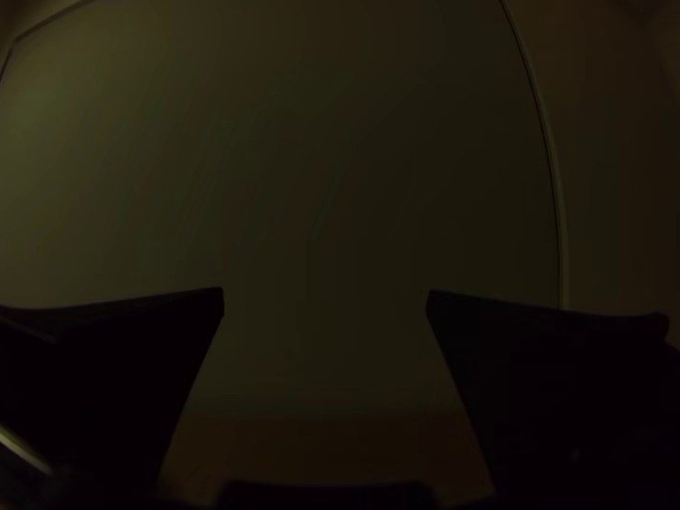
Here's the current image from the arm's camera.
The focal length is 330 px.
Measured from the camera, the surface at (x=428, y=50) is 0.640m away.
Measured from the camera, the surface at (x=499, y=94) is 0.642m away.
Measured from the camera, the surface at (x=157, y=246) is 0.603m away.
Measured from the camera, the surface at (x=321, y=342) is 0.608m away.
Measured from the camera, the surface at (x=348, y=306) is 0.612m away.
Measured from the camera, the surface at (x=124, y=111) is 0.611m away.
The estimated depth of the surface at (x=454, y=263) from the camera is 0.622m.
